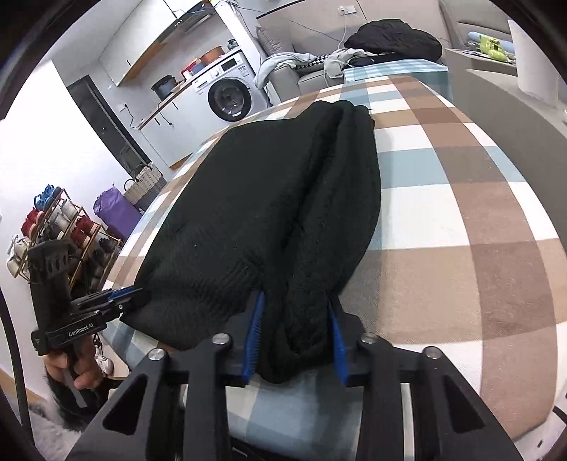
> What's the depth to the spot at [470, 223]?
around 11.7cm
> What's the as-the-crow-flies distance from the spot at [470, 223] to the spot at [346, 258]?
around 9.9cm
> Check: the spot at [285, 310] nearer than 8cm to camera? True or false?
false
